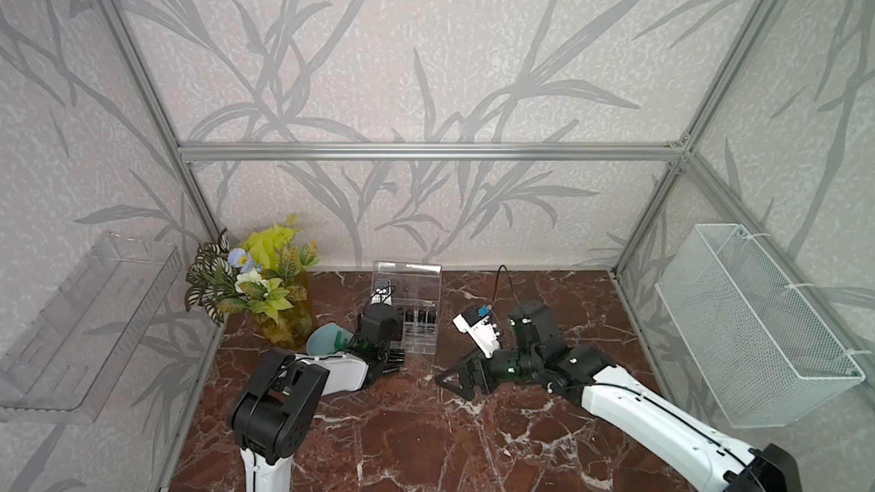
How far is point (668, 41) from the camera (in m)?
0.81
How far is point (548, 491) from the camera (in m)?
0.83
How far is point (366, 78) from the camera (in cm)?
86.2
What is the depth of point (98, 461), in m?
0.75
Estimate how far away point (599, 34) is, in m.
0.80
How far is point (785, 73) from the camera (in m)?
0.74
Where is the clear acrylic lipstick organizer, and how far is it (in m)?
(418, 294), 1.172 m
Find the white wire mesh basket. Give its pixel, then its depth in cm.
(771, 363), 61.8 cm
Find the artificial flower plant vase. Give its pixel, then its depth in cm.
(263, 275), 90.5 cm
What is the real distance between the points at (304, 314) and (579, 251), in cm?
83.1
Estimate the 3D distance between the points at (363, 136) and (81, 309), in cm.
66.3
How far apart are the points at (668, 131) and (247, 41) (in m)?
0.94
